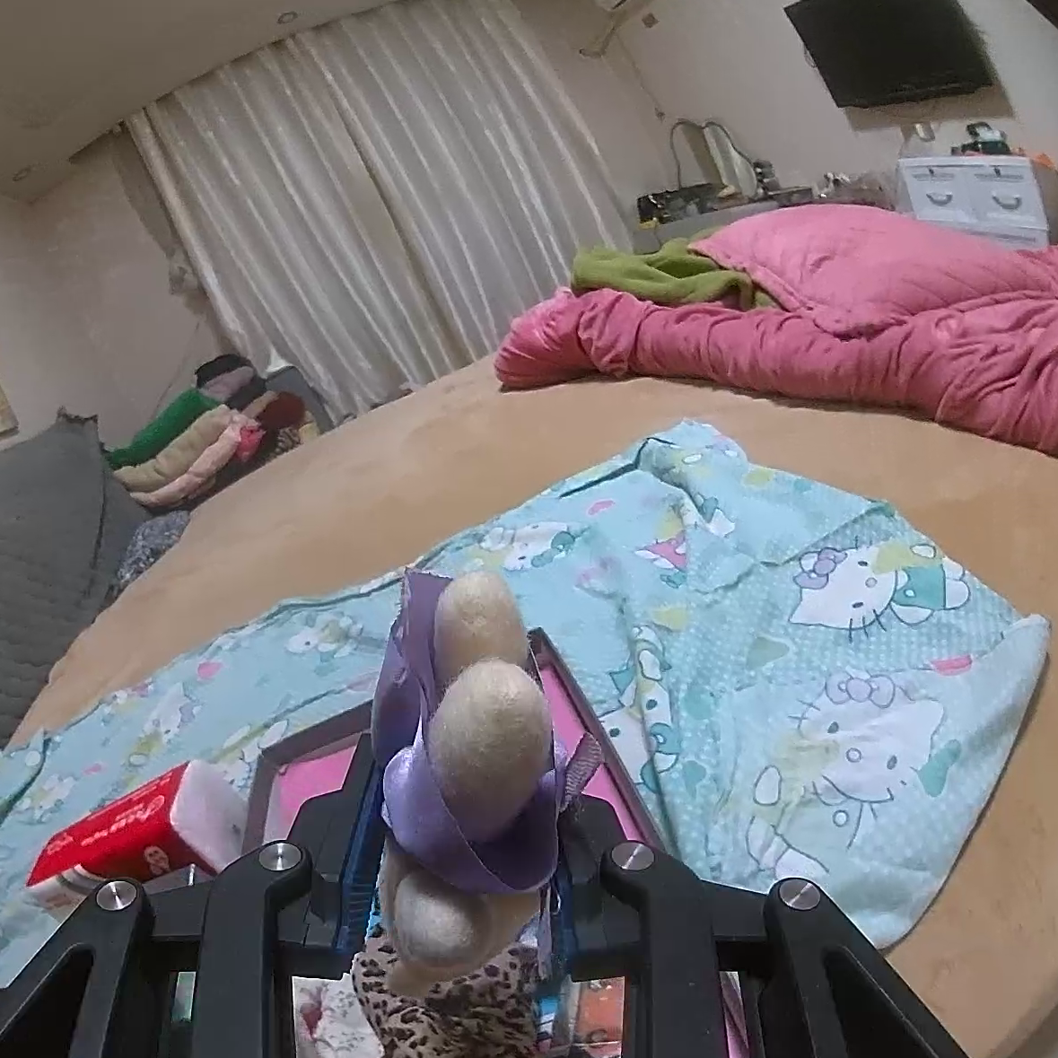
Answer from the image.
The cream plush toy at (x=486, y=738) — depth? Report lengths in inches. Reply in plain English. The cream plush toy at (x=486, y=738) sits 2.9 in from the camera.
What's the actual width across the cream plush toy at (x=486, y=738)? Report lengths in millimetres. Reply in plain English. Measured across, the cream plush toy at (x=486, y=738) comes to 29 mm.
